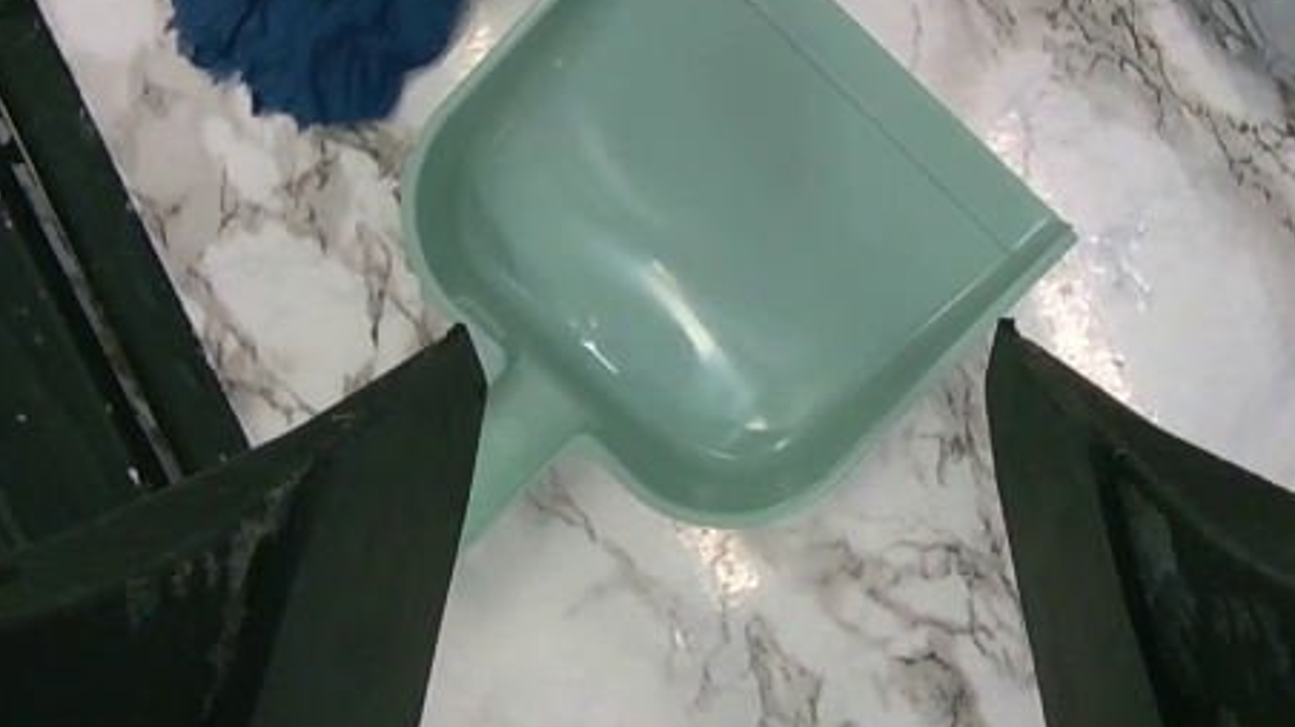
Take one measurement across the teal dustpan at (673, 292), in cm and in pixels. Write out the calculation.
True size ≈ 13.6 cm
Opposite edges: (462, 87), (850, 464)
Size in pixels = √((850 - 462)² + (464 - 87)²) = 541 px
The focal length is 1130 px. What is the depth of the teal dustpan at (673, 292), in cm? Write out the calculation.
Distance from the camera = focal length · true size / size in pixels = 1130 · 13.6 / 541 = 28.4 cm
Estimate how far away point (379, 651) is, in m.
0.109
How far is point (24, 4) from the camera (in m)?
0.316
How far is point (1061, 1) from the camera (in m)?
0.295
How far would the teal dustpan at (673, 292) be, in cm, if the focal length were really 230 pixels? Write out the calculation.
Distance from the camera = focal length · true size / size in pixels = 230 · 13.6 / 541 = 5.8 cm
